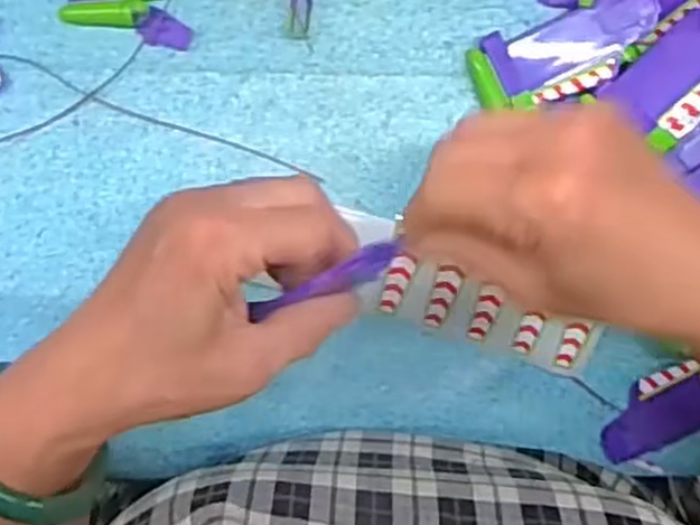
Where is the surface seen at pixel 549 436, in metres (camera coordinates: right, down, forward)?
(0.107, 0.093, 0.447)

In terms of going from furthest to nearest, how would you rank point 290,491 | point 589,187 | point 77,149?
point 77,149
point 290,491
point 589,187

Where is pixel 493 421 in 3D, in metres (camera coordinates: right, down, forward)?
(0.076, 0.085, 0.446)

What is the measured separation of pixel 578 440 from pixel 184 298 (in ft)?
0.846

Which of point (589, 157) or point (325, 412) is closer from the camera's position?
point (589, 157)

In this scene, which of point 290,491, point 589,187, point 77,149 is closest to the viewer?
point 589,187

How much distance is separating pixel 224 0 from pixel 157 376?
214 millimetres

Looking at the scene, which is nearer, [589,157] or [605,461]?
[589,157]

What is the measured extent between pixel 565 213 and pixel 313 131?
18.5 cm

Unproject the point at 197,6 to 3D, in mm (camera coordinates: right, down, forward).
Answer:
(-76, -128, 417)

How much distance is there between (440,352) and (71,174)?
211 millimetres

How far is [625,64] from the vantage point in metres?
0.412

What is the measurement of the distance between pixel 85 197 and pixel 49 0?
9.9 cm

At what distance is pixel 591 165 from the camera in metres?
0.281

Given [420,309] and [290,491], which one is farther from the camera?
[420,309]

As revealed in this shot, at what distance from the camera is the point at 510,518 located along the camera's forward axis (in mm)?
319

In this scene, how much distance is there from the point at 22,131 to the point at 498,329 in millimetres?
263

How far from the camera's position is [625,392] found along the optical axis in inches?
17.58

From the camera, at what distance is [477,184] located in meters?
0.288

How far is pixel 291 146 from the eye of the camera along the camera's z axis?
0.428 m

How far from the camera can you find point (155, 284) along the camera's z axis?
0.288 meters

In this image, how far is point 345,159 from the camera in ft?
1.411

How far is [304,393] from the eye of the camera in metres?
0.438
